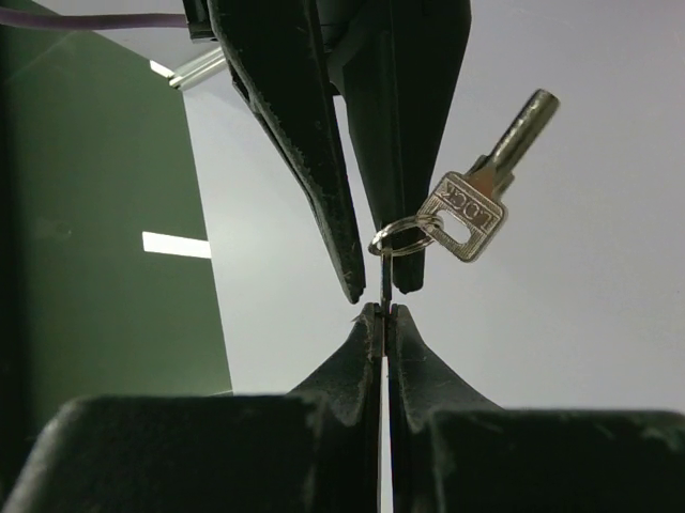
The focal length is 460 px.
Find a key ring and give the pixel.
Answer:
(404, 235)

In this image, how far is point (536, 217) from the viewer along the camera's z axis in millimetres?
643

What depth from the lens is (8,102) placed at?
2.052 meters

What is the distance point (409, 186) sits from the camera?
0.118m

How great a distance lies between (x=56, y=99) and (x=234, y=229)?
4.890ft

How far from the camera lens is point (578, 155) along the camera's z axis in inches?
24.37

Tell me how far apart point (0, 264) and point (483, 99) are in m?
2.112

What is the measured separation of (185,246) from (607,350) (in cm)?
143.1

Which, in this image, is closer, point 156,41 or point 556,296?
point 556,296

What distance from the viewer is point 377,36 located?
4.47 inches

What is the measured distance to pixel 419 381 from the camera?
0.085 metres

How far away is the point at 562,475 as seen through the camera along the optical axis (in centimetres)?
2.9

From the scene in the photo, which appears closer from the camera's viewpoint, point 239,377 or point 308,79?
point 308,79

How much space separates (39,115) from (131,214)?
637mm

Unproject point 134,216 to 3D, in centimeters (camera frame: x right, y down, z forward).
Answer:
(-75.8, -14.7, 177.3)

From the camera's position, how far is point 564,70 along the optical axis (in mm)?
634

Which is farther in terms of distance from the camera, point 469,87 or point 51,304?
point 51,304

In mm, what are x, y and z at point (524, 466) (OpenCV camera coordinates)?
(12, 14, 30)
